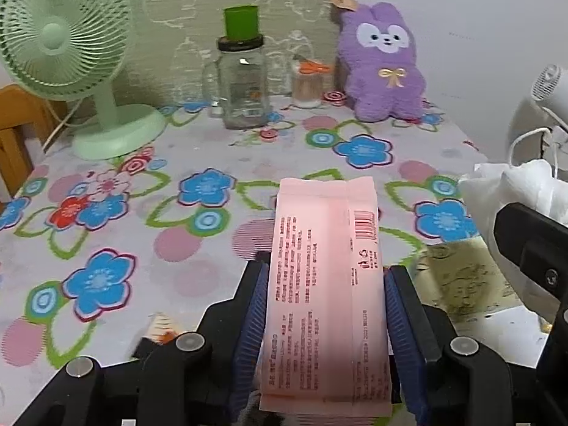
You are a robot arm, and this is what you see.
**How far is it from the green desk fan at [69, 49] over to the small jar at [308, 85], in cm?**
I get 38.6 cm.

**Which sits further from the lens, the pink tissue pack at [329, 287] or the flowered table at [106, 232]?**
I'd go with the flowered table.

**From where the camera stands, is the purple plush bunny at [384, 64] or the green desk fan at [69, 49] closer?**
Going with the green desk fan.

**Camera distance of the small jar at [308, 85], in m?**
Around 0.626 m.

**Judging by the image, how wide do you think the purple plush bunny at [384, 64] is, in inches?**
I'd estimate 5.3 in.

